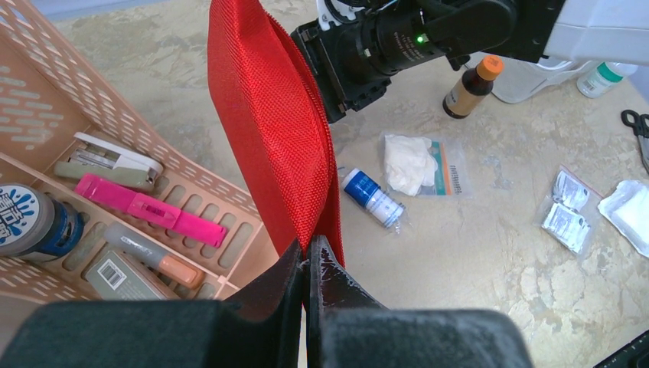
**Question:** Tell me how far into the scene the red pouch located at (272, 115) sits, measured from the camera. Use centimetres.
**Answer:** 13.5 centimetres or so.

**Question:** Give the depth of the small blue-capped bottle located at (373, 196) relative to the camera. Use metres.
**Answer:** The small blue-capped bottle located at (373, 196) sits about 0.404 metres away.

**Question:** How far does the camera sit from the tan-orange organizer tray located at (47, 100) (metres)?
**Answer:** 0.329 metres or so.

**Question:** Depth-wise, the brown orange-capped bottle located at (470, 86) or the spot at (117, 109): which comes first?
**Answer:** I'd say the spot at (117, 109).

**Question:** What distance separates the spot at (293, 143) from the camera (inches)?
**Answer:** 5.3 inches from the camera.

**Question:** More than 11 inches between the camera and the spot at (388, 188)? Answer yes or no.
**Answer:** yes

